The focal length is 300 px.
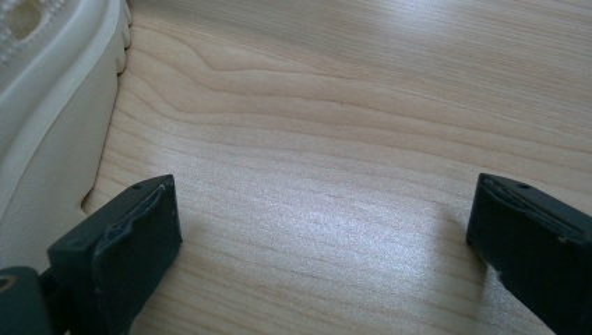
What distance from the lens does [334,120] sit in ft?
0.40

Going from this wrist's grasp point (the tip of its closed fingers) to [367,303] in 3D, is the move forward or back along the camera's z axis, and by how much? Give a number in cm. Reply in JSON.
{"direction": "back", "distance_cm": 2.1}

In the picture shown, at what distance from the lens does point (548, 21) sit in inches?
5.73

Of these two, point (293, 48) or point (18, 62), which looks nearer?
point (18, 62)

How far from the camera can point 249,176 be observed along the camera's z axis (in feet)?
0.36

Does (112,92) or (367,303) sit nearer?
(367,303)

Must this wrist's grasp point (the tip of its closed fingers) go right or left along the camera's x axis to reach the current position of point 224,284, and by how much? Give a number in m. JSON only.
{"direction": "left", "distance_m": 0.031}

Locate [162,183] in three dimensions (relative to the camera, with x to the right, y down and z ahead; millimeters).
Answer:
(-34, 4, 77)

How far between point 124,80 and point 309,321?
123mm

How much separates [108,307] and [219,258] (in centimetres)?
4.4

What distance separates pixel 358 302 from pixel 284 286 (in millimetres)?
23

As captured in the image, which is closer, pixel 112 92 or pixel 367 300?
pixel 367 300

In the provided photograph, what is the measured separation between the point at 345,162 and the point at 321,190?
14 mm

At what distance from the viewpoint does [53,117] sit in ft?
0.33

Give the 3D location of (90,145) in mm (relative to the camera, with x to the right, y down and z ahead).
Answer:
(-76, -8, 112)

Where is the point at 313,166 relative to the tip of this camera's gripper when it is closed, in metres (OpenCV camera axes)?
(-0.002, -0.007, 0.000)

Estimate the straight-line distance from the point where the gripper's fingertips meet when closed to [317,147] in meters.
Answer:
0.01

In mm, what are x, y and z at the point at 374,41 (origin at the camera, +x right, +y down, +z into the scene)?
(37, -59, 141)

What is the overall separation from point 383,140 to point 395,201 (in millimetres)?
25

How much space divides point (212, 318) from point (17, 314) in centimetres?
5.3

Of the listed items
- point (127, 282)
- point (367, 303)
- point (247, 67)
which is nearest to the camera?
point (127, 282)

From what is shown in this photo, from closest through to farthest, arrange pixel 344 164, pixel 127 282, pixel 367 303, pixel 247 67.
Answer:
pixel 127 282
pixel 367 303
pixel 344 164
pixel 247 67

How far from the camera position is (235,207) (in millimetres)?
106

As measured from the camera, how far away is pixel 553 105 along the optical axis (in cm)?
12.4

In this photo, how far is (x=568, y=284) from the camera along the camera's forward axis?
0.06 meters

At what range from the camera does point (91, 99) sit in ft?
0.38

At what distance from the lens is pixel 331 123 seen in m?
0.12
